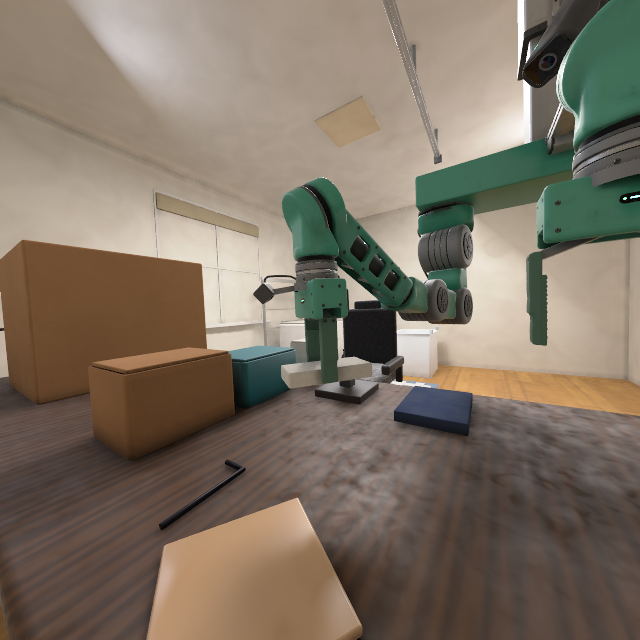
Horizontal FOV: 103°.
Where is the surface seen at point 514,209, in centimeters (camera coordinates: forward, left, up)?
(350.5, -268.6, 152.6)

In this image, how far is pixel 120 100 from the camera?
195.3 cm

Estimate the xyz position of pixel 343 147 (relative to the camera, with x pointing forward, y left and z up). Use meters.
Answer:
(2.632, -0.244, 1.789)

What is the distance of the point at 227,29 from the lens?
1492 millimetres

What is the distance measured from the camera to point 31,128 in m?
2.024

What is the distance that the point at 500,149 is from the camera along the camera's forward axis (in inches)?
109.22

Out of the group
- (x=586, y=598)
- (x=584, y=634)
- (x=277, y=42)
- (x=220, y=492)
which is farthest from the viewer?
(x=277, y=42)

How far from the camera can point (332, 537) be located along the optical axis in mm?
275

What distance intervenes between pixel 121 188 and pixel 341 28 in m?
2.373

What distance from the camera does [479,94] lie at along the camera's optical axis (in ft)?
6.660

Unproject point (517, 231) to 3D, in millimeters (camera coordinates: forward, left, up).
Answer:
(3501, -2724, 1221)

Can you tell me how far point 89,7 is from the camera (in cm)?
136.0

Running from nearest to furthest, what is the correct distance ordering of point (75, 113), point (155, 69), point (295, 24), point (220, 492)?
point (220, 492), point (295, 24), point (155, 69), point (75, 113)

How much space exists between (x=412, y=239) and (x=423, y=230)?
3886 millimetres

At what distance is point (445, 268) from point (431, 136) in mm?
2132

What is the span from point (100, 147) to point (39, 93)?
52.6 cm

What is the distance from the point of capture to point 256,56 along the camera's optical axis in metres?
1.657

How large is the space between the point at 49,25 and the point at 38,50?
0.804 feet

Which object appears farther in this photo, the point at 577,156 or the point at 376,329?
the point at 376,329

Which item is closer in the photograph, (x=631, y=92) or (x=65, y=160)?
(x=631, y=92)

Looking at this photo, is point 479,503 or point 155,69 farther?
point 155,69

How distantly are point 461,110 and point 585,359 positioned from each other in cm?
330.6

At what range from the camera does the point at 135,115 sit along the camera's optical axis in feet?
6.904
